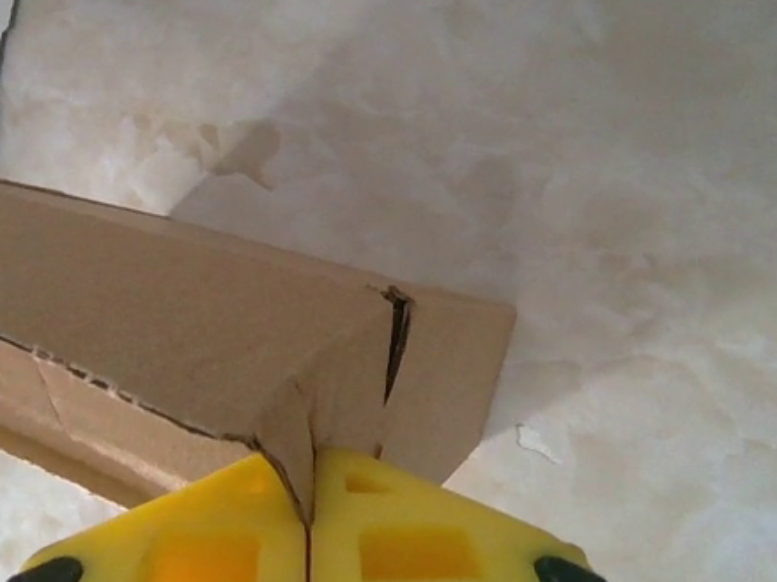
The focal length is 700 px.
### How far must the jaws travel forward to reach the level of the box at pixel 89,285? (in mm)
16 mm.

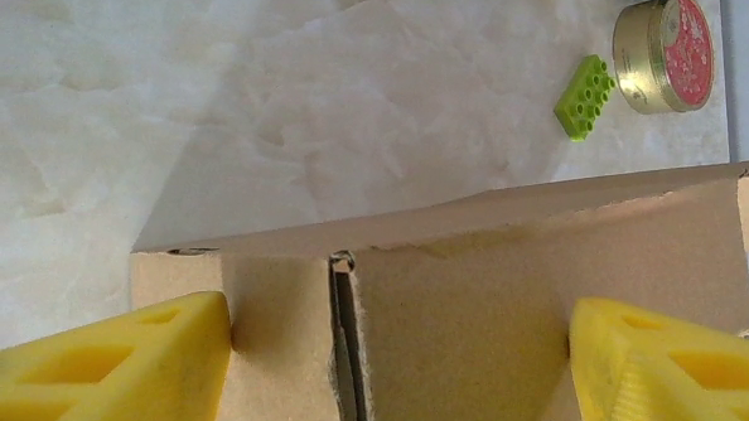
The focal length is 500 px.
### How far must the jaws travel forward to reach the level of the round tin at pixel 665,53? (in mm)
301 mm.

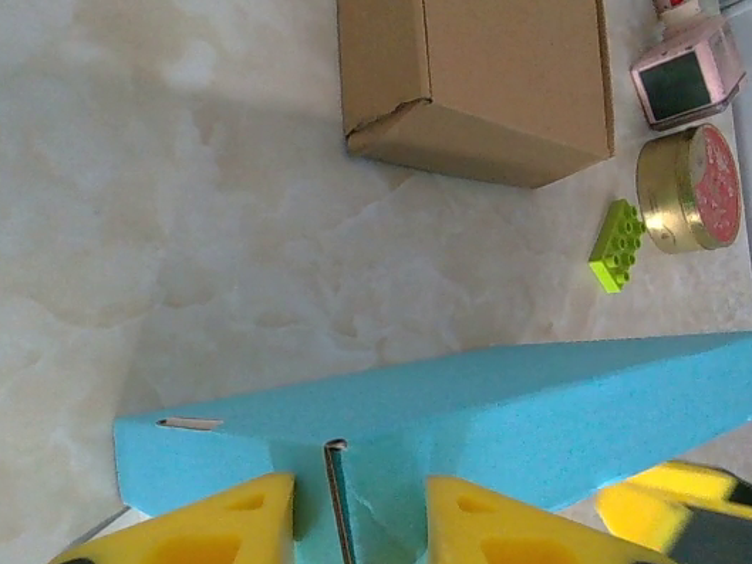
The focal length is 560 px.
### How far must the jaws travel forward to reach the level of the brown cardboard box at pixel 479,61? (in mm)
191 mm.

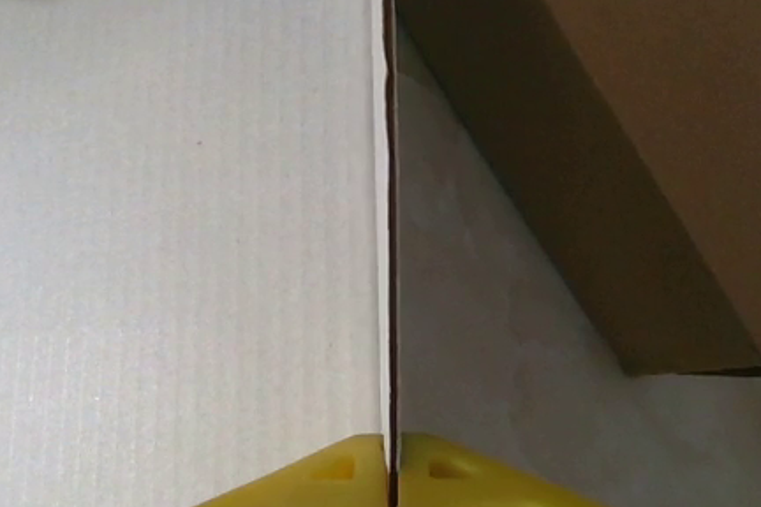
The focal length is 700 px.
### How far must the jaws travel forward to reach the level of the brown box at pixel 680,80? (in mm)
99 mm.

